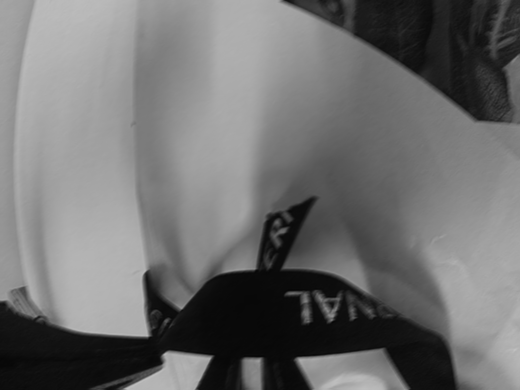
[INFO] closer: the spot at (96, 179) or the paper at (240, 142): The paper at (240, 142)
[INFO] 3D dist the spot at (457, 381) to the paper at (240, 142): 0.151 metres
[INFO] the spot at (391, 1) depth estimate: 0.083 metres
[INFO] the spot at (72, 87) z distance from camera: 0.247 metres
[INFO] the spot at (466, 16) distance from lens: 0.070 metres
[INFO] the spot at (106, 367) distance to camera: 0.085 metres
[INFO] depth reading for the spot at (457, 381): 0.086 metres
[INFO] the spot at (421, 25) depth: 0.081 metres
